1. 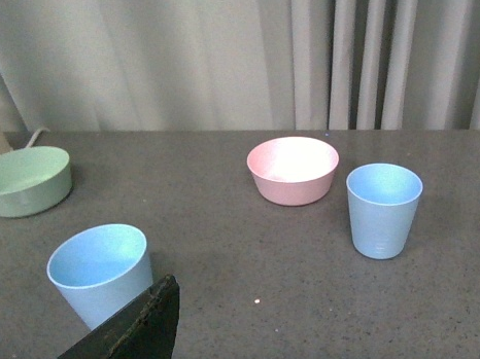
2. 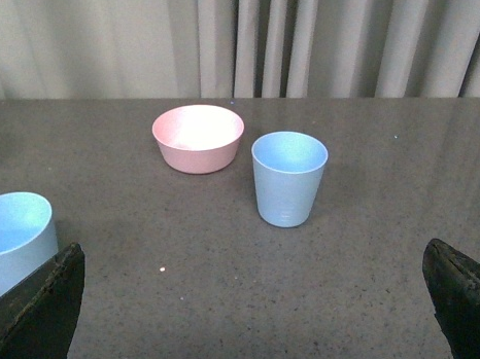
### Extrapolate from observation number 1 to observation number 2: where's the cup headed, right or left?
left

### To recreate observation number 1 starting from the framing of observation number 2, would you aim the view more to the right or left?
left

